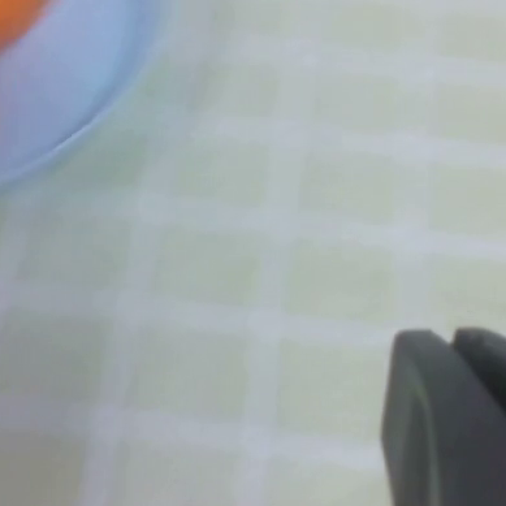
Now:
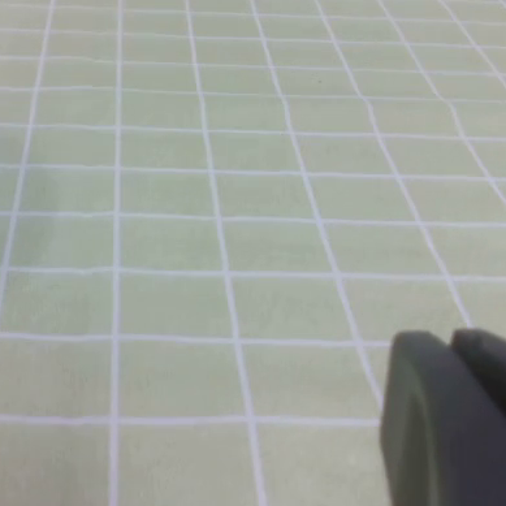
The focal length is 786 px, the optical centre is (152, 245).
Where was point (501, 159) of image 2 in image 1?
out of view
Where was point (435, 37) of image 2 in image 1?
out of view
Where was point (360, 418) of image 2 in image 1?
hidden
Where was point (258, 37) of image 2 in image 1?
out of view
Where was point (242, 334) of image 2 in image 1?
[376, 256]
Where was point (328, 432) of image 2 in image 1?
hidden
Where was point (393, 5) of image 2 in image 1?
out of view
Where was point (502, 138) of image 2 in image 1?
out of view
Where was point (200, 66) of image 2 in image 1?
out of view
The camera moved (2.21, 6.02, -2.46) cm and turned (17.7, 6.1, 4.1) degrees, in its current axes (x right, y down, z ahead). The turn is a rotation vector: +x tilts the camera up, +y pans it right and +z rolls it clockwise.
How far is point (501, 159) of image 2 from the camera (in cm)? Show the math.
Same point in image 1: out of view, so can't triangulate
Depth by eye: about 46.6 cm
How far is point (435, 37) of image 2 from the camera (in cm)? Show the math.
Same point in image 1: out of view, so can't triangulate
Depth by eye: about 59.4 cm
